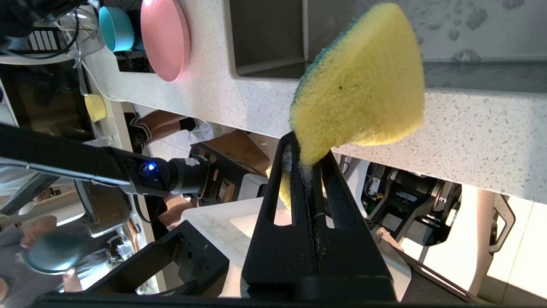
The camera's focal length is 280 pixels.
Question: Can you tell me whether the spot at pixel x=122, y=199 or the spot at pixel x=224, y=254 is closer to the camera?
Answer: spot at pixel x=224, y=254

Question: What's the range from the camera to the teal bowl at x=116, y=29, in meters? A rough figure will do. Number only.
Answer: 0.74

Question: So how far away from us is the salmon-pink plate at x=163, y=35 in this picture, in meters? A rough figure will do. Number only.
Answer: 0.66

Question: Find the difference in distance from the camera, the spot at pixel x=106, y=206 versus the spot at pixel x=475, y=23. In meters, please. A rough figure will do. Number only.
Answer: 0.89

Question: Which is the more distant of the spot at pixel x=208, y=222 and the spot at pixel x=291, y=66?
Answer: spot at pixel x=291, y=66

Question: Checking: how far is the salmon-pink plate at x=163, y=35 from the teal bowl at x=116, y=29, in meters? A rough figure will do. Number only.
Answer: 0.18

